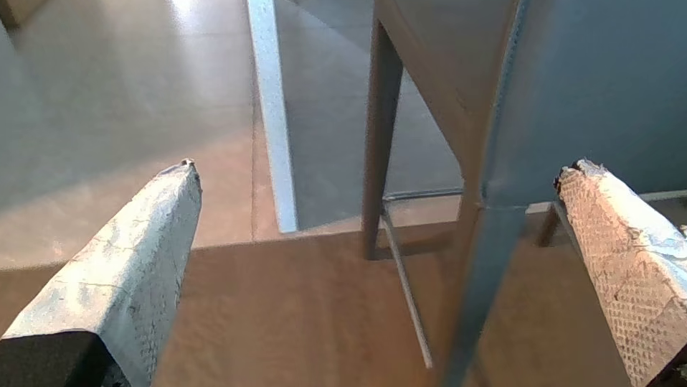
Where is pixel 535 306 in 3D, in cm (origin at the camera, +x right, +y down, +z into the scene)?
(36.9, 21.8, 89.1)

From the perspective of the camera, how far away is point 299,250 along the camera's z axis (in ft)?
3.276

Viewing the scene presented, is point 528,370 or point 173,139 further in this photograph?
point 173,139

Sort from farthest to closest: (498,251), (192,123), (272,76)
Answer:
(192,123), (272,76), (498,251)

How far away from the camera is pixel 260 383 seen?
30.49 inches

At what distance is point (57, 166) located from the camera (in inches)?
48.03

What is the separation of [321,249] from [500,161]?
2.387 feet

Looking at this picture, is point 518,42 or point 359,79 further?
point 359,79

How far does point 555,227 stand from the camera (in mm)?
1023

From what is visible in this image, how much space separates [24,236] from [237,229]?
472mm

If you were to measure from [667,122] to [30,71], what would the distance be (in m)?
1.916

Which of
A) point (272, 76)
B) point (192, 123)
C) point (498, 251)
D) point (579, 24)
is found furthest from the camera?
point (192, 123)

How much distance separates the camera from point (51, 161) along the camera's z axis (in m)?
1.236

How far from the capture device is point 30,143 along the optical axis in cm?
129.9

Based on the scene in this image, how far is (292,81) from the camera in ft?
5.136

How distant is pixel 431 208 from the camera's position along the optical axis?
1098 millimetres

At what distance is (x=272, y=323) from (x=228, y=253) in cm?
20.4

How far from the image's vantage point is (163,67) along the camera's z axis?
5.411ft

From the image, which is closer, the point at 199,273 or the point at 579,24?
the point at 579,24

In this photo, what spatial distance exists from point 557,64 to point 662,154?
11.9 cm

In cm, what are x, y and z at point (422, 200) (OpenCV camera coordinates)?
(18.7, 1.8, 111.7)

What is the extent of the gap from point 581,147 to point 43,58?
195.6 centimetres

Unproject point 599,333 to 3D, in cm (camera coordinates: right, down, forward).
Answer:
(47.1, 25.8, 84.7)
